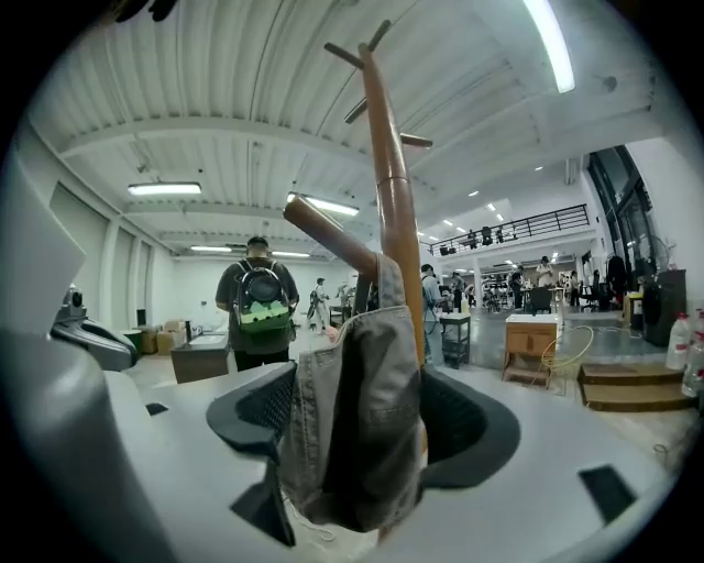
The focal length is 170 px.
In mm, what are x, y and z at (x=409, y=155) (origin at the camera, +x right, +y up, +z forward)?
(794, 1870, 2000)

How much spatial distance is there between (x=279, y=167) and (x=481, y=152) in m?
3.020

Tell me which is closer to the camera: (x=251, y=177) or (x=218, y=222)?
(x=251, y=177)

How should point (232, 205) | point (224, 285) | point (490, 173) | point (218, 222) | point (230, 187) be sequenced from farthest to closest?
point (218, 222) → point (232, 205) → point (230, 187) → point (490, 173) → point (224, 285)

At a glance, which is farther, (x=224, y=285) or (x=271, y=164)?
(x=271, y=164)

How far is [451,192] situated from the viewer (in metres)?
2.579

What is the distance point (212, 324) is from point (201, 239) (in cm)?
299.9

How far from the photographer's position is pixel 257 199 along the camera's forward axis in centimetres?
287.1

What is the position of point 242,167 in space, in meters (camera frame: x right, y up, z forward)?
(-1.721, 1.793, 1.961)

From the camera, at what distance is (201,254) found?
4557mm

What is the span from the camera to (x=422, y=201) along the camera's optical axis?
9.962ft

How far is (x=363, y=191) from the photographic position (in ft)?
9.617

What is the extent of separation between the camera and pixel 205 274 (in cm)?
466.3

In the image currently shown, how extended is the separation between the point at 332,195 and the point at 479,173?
2.656 metres

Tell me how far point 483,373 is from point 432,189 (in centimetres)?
335.7

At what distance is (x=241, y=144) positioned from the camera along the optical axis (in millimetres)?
1542

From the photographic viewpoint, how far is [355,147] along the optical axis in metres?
1.879

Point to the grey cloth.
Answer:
(355,401)
